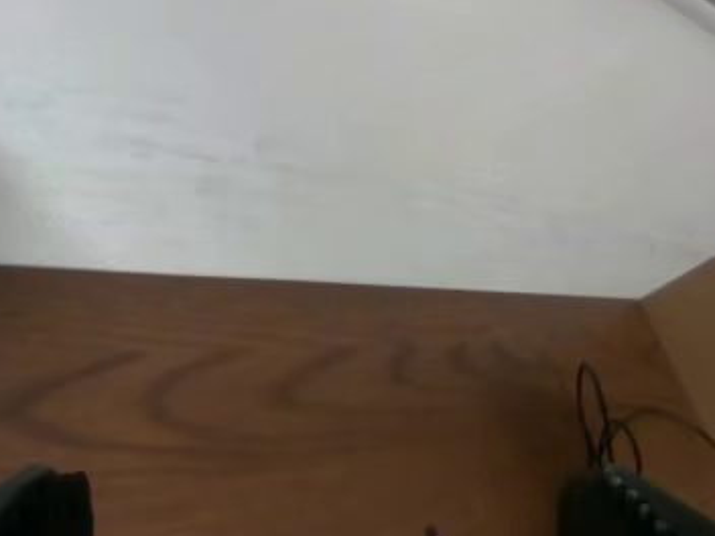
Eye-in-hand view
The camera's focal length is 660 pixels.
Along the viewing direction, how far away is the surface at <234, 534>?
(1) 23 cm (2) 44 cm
(2)
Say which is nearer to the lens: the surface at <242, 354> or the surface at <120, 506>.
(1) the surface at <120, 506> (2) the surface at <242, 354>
(1)
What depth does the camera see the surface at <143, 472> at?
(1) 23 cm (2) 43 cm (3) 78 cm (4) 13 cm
(2)
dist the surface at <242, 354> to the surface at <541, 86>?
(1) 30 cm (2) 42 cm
(1)
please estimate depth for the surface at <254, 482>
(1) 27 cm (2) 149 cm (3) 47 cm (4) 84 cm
(3)
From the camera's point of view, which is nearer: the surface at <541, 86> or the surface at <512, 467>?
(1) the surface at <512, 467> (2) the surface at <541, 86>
(2)
